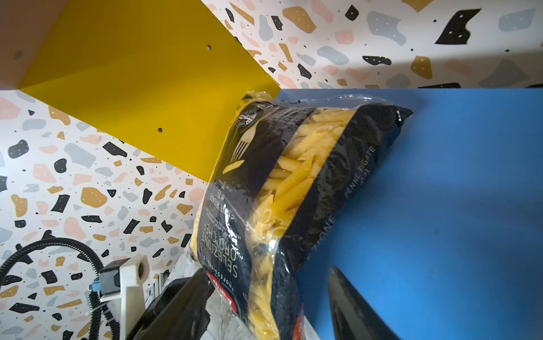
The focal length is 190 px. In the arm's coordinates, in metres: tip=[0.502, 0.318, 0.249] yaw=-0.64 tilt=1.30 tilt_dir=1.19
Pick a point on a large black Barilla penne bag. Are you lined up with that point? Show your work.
Large black Barilla penne bag: pixel (293, 191)
Spot straight below the gripper: (338, 299)
Gap right in the image ≈ 0.010 m, ignoring height (the point only appears left of the landing spot because of the viewpoint)
Gap up in the image ≈ 0.054 m
Image right, in the arm's axes = (cos(yaw), sin(yaw)) = (cos(-0.64), sin(-0.64)) = (0.802, -0.597)
Image up, in the arm's axes = (-sin(yaw), cos(yaw)) = (0.597, 0.802)
Move = gap right × image right + gap up × image up = 0.010 × (0.802, -0.597) + 0.054 × (0.597, 0.802) = (0.040, 0.037) m
Goal = tip + move = (0.502, 0.318) + (0.040, 0.037) = (0.542, 0.355) m
Distance to move = √(0.040² + 0.037²) = 0.054 m
Lined up (within 0.02 m)? 0.054 ≥ 0.02, so no
